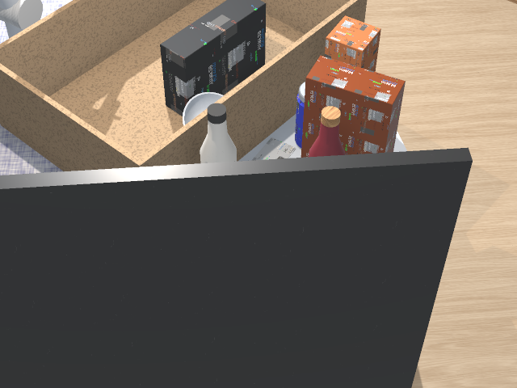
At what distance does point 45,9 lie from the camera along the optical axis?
193.9cm

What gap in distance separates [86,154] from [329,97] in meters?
0.418

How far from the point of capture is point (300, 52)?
161.5 centimetres

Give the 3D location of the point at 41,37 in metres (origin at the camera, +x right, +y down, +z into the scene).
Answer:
(-0.399, -0.288, 1.650)

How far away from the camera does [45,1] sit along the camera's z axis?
1.958 meters

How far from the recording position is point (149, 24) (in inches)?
73.75

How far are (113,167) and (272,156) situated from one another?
1.051 feet

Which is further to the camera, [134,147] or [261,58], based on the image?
[261,58]

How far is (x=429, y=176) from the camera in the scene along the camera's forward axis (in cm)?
99.6

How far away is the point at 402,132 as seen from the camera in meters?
2.807

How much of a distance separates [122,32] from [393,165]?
38.95 inches

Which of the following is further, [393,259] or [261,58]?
[261,58]

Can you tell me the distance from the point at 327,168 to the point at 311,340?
346 millimetres

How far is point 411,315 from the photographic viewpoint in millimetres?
1206

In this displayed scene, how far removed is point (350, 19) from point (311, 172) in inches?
27.56

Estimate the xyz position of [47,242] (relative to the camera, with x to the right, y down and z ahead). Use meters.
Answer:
(-0.241, 0.055, 1.023)

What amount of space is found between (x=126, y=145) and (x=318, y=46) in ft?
1.313

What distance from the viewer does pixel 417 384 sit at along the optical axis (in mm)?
2222

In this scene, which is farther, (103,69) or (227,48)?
(103,69)

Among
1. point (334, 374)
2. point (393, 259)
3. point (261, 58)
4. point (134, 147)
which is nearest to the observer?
point (393, 259)

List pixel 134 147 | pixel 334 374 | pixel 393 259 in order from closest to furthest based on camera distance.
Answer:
1. pixel 393 259
2. pixel 334 374
3. pixel 134 147

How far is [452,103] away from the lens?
2896 millimetres

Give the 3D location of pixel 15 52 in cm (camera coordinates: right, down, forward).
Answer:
(-43.8, -25.6, 161.8)
